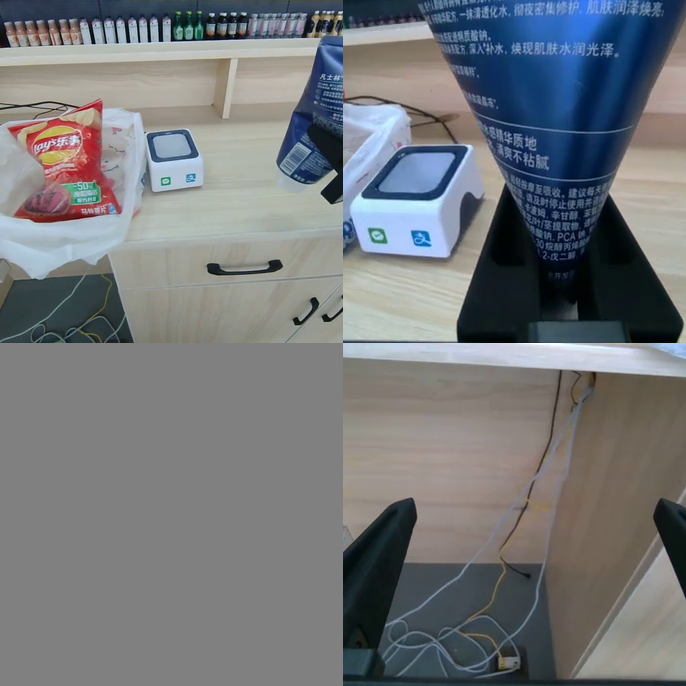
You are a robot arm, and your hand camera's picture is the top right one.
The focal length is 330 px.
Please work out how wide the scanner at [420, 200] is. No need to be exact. 13 cm
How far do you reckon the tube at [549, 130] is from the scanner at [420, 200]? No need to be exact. 26 cm
